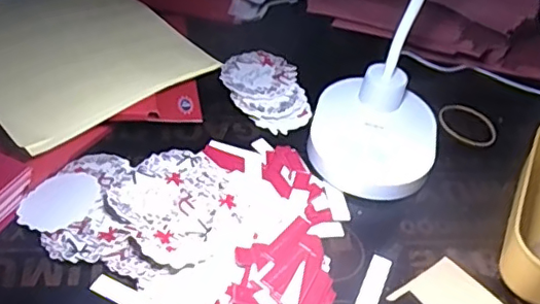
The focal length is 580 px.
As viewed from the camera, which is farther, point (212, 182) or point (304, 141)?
point (304, 141)

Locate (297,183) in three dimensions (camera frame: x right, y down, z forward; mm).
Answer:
(25, 29, 538)

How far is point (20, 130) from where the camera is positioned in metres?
0.502

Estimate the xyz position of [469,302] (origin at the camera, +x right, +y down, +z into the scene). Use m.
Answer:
(0.159, 0.120, 0.473)

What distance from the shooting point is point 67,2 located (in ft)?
2.075

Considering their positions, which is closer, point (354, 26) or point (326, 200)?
point (326, 200)

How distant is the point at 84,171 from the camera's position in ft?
1.701

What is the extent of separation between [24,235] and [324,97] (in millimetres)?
316

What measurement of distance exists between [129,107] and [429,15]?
365 mm

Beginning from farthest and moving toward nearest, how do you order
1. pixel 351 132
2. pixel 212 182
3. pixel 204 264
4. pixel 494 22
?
pixel 494 22 → pixel 351 132 → pixel 212 182 → pixel 204 264

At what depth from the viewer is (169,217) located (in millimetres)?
467

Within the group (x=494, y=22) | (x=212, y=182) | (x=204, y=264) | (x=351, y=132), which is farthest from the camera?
(x=494, y=22)

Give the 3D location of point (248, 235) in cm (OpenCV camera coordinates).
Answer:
(-1.8, 6.8, 47.5)

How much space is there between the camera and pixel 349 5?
0.738m

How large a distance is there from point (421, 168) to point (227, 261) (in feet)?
0.705

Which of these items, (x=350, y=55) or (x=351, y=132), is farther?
(x=350, y=55)

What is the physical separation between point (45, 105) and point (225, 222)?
0.655 feet

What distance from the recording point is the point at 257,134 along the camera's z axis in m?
0.590

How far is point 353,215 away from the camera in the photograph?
0.527 meters

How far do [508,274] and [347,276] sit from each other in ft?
0.423

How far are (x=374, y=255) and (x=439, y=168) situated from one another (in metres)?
0.143

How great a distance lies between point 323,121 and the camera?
58.4 cm

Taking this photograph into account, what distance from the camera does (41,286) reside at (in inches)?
17.15
